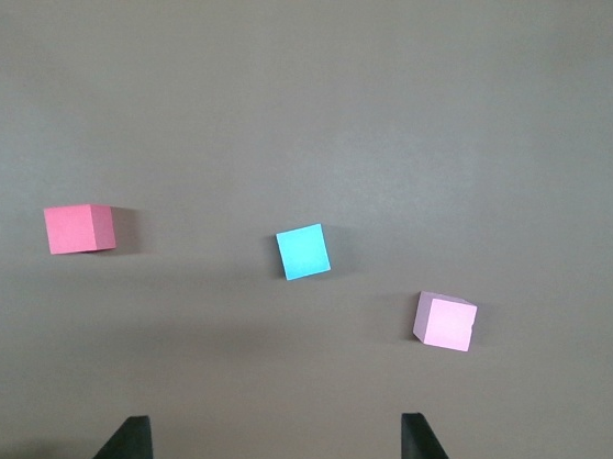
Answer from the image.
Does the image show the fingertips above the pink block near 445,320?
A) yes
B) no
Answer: B)
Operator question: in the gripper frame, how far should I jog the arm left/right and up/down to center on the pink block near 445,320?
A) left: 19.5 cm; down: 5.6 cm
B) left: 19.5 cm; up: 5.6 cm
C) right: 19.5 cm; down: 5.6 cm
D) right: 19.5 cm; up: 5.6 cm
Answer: C)
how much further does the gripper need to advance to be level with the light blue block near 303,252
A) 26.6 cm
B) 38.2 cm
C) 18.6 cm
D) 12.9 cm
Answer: B)
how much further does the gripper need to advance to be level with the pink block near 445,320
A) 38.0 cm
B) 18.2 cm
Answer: A)
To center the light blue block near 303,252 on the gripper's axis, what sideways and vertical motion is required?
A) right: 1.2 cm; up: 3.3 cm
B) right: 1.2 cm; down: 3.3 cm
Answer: A)
